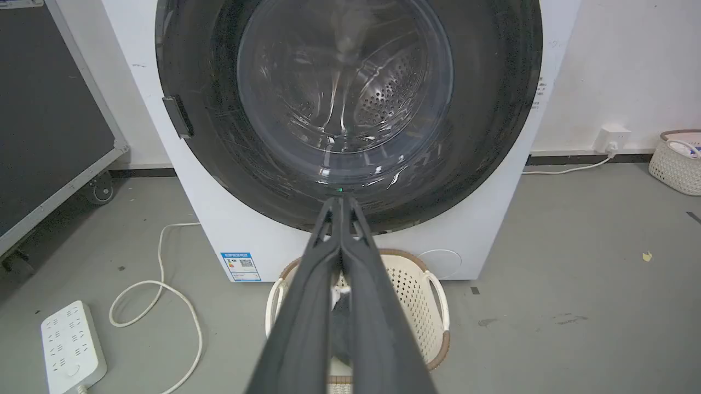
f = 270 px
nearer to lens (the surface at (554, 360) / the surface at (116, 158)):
surface at (554, 360)
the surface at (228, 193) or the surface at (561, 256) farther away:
surface at (561, 256)
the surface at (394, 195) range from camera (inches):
17.3
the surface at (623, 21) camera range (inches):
29.3
